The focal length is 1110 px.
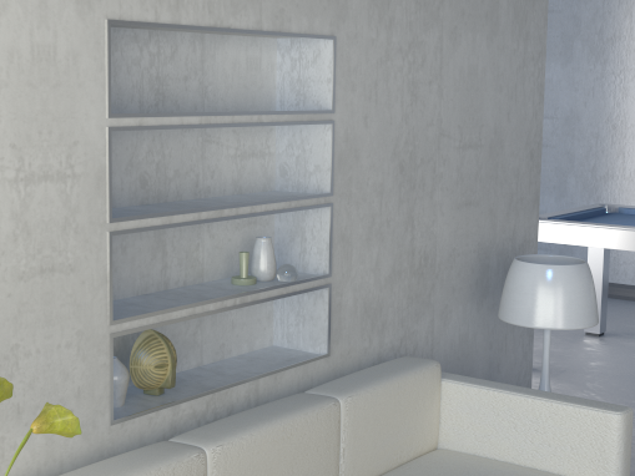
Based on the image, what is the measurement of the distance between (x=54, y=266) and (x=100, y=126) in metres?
0.35

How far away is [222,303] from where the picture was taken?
302cm

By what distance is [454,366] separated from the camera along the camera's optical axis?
4140 mm

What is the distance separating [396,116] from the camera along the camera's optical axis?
3.65 m

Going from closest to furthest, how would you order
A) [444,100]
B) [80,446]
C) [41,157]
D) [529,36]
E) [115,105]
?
[41,157]
[80,446]
[115,105]
[444,100]
[529,36]

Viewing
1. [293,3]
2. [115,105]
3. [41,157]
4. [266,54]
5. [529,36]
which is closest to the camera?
[41,157]

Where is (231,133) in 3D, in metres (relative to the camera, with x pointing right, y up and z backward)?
(-0.26, 0.31, -3.31)

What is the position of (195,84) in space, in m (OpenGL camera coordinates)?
(-0.35, 0.44, -3.16)

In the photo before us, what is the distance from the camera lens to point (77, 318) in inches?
102

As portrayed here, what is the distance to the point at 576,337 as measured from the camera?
6923 mm

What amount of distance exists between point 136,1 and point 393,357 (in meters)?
1.65

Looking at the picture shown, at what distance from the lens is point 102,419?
2.69m

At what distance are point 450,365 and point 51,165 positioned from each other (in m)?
2.07

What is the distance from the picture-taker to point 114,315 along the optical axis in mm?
2778

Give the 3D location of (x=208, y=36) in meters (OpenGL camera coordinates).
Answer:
(-0.31, 0.58, -3.19)

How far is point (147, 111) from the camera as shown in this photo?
9.89 feet

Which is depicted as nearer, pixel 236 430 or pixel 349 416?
pixel 236 430

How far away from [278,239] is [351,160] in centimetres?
34

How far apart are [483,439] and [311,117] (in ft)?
3.80

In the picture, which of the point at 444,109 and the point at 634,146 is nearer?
the point at 444,109

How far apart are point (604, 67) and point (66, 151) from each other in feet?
20.6

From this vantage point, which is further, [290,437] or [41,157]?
[290,437]

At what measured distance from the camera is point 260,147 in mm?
3425
